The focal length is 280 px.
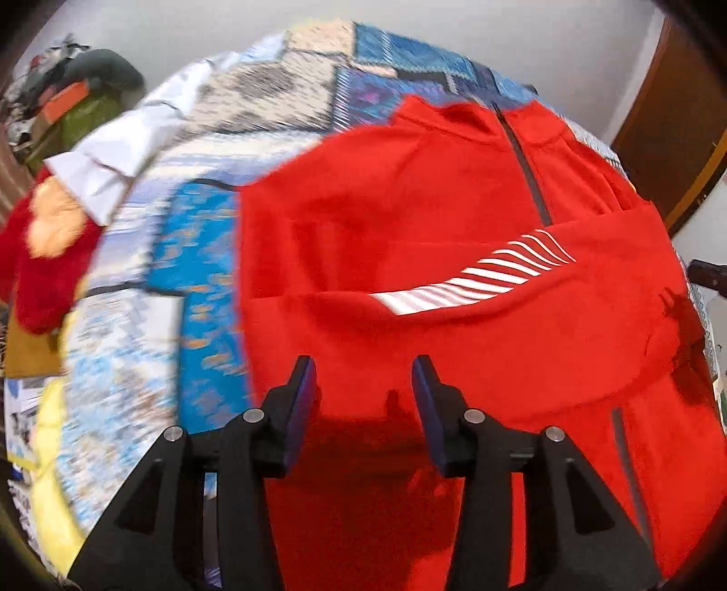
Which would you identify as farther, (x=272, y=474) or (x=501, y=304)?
(x=501, y=304)

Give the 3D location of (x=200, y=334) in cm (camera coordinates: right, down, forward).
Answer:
(-11.3, 2.9, 16.7)

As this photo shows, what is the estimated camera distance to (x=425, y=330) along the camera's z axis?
179 millimetres

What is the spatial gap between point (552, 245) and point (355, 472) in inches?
9.04

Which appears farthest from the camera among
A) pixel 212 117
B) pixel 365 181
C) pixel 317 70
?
pixel 317 70

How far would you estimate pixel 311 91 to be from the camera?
12.77 inches

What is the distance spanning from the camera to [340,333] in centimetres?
18.3

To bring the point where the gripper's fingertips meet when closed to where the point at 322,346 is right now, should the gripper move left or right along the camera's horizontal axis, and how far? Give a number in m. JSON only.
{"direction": "left", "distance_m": 0.028}

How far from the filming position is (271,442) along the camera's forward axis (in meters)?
0.07

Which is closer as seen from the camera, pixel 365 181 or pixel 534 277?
pixel 534 277

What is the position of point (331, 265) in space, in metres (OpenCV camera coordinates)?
(-0.025, -0.020, 0.209)

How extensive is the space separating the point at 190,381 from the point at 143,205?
7.51 inches

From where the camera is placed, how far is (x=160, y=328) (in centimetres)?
15.1

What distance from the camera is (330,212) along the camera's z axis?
0.22 m

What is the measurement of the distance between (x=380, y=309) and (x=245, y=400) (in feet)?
0.35

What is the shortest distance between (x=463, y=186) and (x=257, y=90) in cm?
33.1

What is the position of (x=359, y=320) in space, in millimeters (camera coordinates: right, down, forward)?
(-3, 18, 182)

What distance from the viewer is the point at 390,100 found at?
0.36 metres

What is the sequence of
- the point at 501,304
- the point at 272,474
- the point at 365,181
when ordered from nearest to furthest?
the point at 272,474 → the point at 501,304 → the point at 365,181

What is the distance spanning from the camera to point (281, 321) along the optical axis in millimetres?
184

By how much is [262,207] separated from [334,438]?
186 mm

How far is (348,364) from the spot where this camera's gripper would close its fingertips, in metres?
0.05

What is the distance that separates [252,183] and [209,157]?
8.9 cm

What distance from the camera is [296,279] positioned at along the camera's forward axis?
0.660 ft

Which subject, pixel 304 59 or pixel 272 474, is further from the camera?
pixel 304 59

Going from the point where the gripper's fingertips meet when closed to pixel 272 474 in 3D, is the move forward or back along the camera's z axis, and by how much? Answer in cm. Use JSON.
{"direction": "back", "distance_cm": 6.6}

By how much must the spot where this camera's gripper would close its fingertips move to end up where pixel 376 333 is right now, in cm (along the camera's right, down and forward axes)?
(0.8, -0.9, 5.0)
